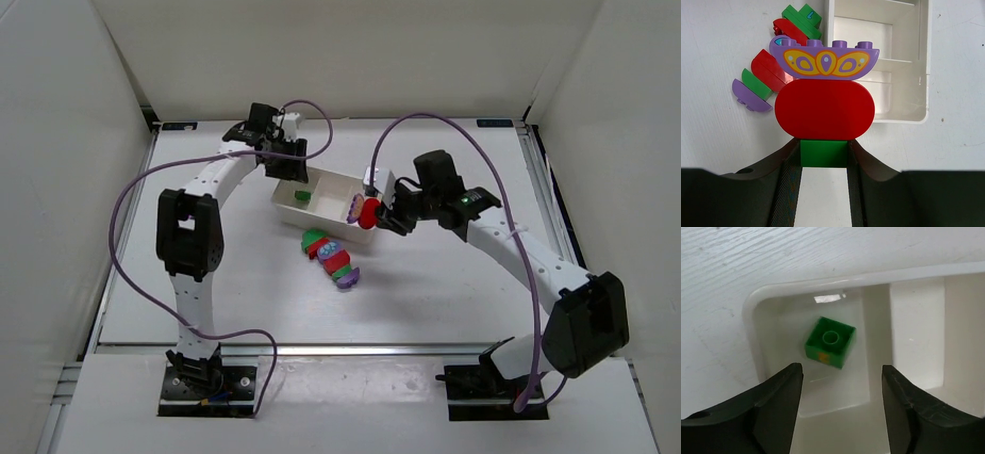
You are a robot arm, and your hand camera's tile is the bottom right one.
the tray at (906, 275) separation from fingertips (cm): 6.6
